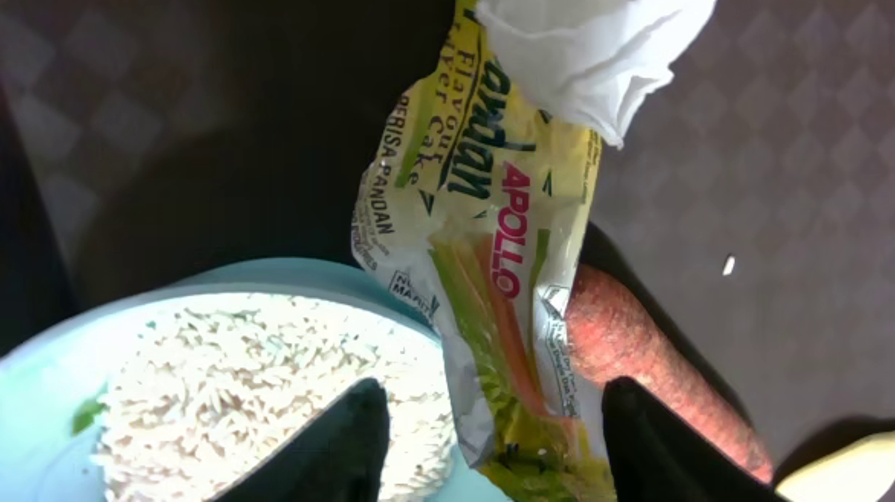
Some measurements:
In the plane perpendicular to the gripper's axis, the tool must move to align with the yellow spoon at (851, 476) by 14 centimetres right and 10 centimetres down.
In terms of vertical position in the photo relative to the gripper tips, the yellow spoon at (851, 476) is further down.
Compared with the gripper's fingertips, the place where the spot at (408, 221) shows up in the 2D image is higher.
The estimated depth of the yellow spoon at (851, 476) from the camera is 19 centimetres.
